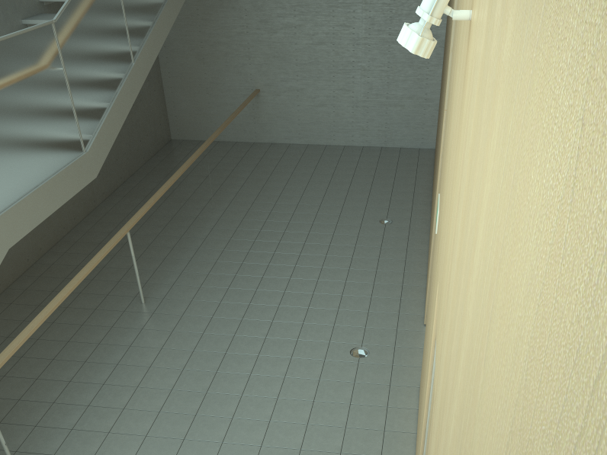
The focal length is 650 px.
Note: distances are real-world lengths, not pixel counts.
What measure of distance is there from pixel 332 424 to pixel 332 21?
25.9ft

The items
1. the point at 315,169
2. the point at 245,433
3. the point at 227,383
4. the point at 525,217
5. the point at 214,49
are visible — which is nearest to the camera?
the point at 525,217

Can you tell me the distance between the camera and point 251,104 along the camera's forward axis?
40.3 ft

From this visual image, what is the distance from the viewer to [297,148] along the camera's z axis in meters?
12.2

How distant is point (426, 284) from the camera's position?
7321mm

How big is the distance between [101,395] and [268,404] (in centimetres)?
151

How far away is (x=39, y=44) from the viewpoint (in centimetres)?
578

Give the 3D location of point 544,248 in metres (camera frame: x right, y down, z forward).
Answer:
(0.18, 0.01, 0.49)

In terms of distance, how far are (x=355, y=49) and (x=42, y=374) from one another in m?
7.66

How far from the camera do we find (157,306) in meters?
7.15

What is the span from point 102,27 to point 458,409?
254 inches

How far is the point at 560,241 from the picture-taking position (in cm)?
44

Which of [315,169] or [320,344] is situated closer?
[320,344]

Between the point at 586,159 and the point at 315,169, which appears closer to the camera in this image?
the point at 586,159

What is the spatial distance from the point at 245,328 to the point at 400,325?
159 centimetres

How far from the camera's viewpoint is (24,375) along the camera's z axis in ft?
19.7

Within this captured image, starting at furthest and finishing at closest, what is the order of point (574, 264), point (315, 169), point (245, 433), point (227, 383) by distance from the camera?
point (315, 169) > point (227, 383) > point (245, 433) > point (574, 264)

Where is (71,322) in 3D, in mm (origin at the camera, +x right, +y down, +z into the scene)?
(-2417, 974, 6875)

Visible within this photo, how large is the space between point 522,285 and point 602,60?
0.73 feet

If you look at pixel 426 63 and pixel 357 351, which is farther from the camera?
pixel 426 63

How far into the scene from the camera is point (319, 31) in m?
11.6

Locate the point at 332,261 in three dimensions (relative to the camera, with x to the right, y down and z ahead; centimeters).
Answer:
(35, 41, 803)

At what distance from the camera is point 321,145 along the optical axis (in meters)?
12.3
